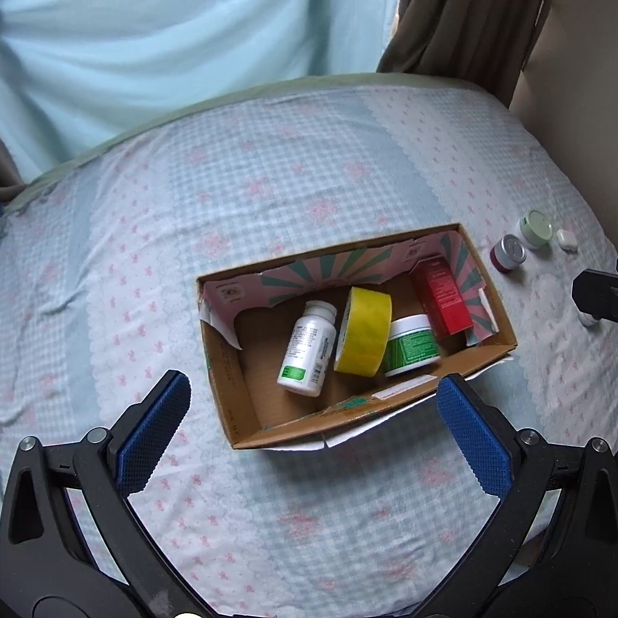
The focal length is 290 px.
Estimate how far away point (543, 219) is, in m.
0.409
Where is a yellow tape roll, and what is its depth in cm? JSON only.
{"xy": [362, 331], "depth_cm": 27.8}
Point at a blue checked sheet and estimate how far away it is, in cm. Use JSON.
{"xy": [267, 157], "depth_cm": 47.3}
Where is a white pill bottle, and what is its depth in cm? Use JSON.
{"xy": [308, 350], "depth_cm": 31.0}
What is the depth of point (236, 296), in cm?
32.8
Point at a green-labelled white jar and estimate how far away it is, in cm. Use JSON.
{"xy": [410, 345], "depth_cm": 29.9}
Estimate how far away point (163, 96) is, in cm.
64.9
